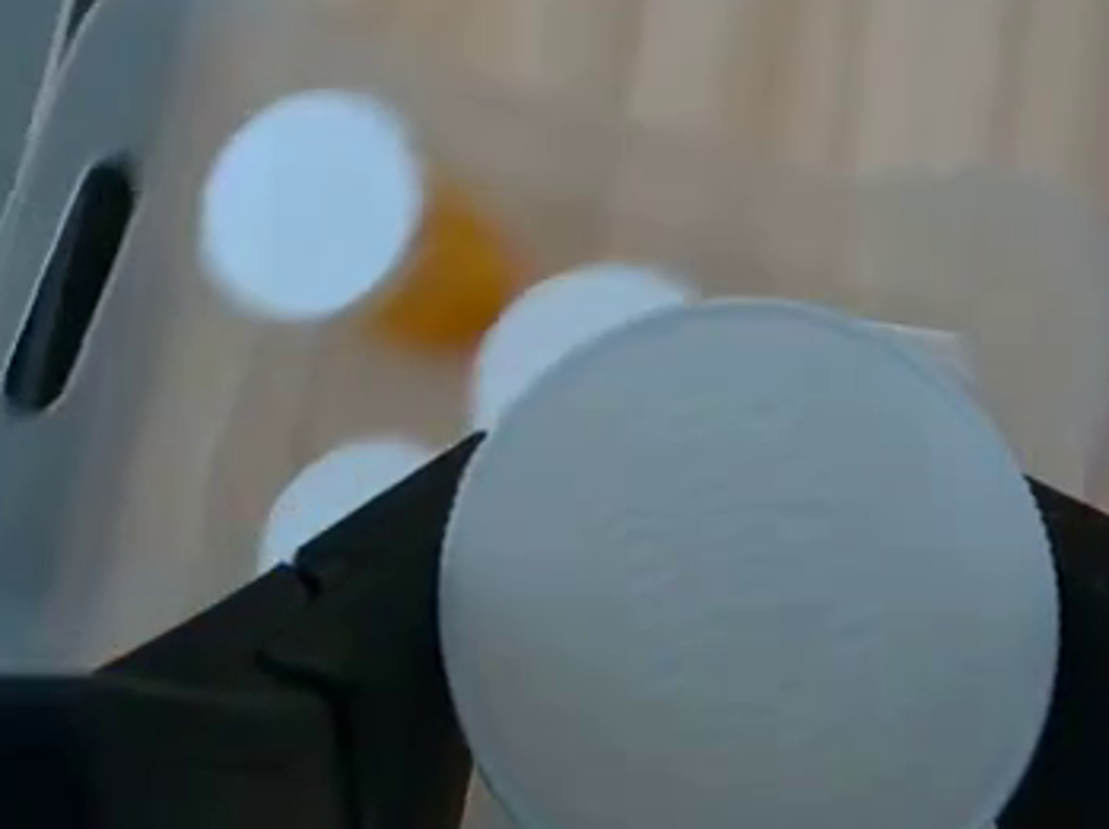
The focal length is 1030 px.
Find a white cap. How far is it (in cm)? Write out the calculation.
Pixel: (748, 576)
Opposite edges: (443, 589), (1053, 589)
Span in pixels = 1053 - 443 = 610 px
Physical span ≈ 4.2 cm
Distance = focal length · physical span / span in pixels = 1030 · 4.2 / 610 = 7.1 cm
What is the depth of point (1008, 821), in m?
0.083
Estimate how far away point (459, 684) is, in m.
0.070
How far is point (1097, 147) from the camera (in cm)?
24.5
